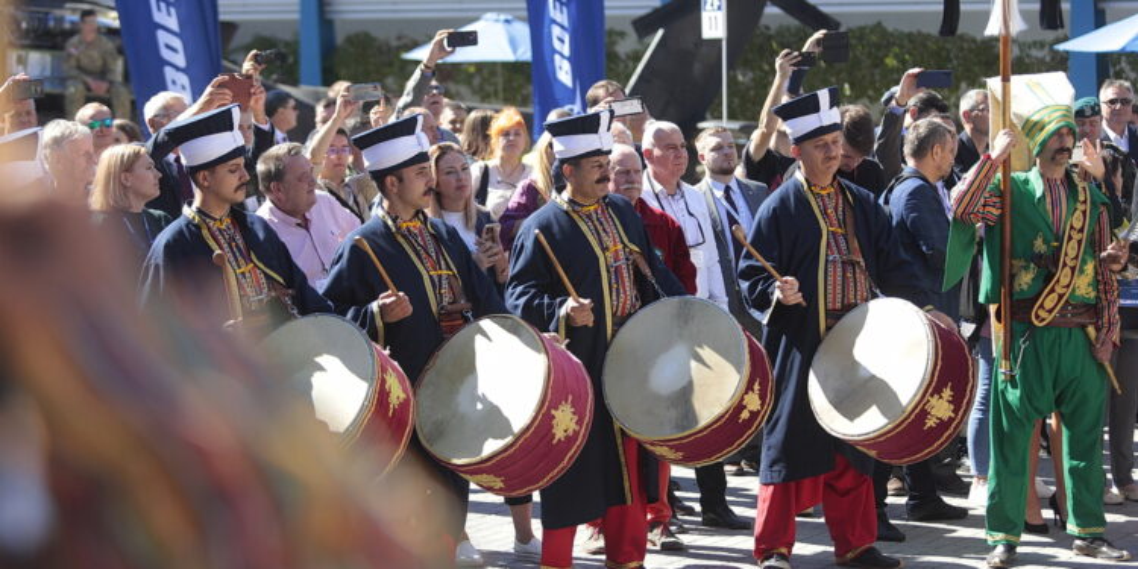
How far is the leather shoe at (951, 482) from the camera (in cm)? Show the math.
Edges: (936, 483), (971, 483)
Physical size across the view ≈ 17.1 cm
Size in the image = 971 - 936 = 35 px
Focal length ≈ 3220 px
Distance = focal length · physical size / size in the image = 3220 · 17.1 / 35 = 1573.2 cm
